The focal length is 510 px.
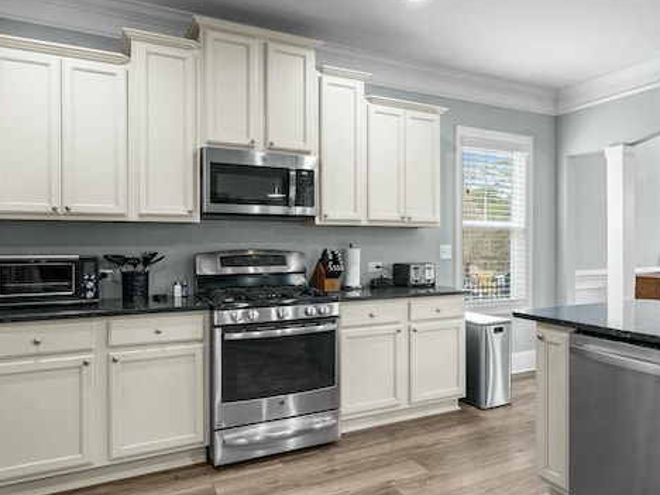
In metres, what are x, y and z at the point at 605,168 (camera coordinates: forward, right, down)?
(5.33, 3.01, -0.86)

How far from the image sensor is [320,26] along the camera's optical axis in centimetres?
365

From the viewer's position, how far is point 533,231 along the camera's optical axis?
16.5ft

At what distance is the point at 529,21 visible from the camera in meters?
3.45

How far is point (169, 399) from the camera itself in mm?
3001

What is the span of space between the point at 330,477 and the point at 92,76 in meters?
2.67

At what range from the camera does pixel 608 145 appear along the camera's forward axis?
4.56 meters

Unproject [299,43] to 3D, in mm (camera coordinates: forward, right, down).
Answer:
(3476, -201, -1392)

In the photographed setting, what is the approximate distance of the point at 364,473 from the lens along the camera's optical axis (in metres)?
2.94

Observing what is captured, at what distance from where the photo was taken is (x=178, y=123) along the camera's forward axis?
325 centimetres

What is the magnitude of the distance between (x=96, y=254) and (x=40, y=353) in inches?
31.8

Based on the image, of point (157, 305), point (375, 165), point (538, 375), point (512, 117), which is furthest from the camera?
point (512, 117)

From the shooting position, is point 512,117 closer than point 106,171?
No

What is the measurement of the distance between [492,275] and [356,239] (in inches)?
62.3

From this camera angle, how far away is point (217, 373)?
3.03 metres

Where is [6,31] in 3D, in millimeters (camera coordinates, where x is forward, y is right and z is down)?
(3196, -1921, -1291)

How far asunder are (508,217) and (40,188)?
3899mm

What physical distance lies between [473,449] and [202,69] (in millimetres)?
2947

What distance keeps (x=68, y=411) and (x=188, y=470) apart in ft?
2.43

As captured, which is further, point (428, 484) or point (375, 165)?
point (375, 165)

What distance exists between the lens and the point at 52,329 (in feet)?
9.05

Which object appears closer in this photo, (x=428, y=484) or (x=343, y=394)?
(x=428, y=484)

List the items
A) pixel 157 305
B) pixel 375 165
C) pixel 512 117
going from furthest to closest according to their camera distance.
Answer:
pixel 512 117, pixel 375 165, pixel 157 305
